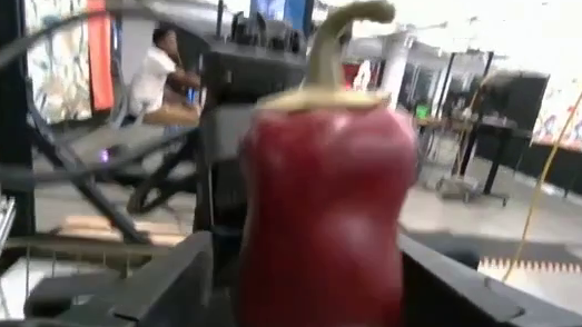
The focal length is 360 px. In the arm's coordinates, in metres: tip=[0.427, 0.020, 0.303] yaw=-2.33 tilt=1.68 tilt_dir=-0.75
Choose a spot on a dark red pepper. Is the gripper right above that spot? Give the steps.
Dark red pepper: at (324, 207)
Spot straight below the gripper: (296, 249)
Error right in the picture ≈ 0.000 m
Error up in the picture ≈ -0.028 m (measured in the arm's xy plane; from this camera angle, the point appears above the landing spot)
Picture right, in the arm's axes = (cos(yaw), sin(yaw)) = (cos(-2.33), sin(-2.33)) = (-0.688, -0.725)
Picture up, in the arm's axes = (-sin(yaw), cos(yaw)) = (0.725, -0.688)
Move = error right × picture right + error up × picture up = 0.000 × (-0.688, -0.725) + (-0.028) × (0.725, -0.688) = (-0.020, 0.019) m
Goal = tip + move = (0.427, 0.020) + (-0.020, 0.019) = (0.407, 0.039) m
Distance to move = √((-0.020)² + 0.019²) = 0.028 m
Lined up (within 0.02 m)? 0.028 ≥ 0.02, so no
